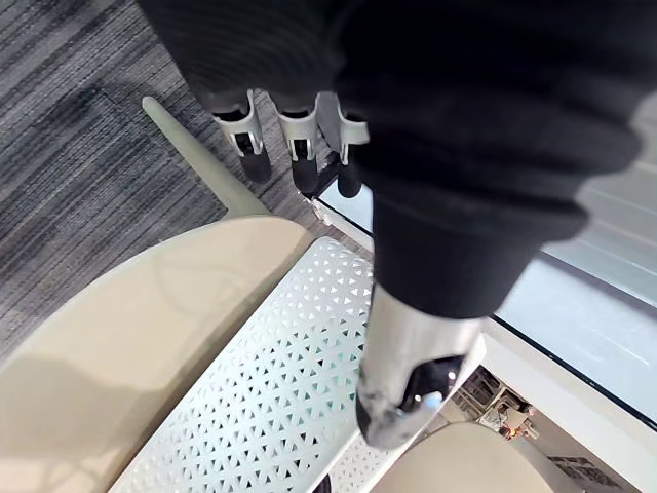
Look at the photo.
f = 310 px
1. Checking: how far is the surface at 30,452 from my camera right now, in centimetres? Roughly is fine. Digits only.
19
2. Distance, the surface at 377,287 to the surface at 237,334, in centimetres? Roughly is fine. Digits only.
21
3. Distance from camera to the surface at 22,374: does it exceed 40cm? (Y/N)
N.
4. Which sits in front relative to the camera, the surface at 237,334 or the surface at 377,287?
surface at 377,287
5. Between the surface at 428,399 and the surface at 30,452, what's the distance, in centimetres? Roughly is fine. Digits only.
27
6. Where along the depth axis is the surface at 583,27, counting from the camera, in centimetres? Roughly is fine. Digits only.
3
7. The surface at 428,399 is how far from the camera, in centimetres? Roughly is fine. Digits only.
8
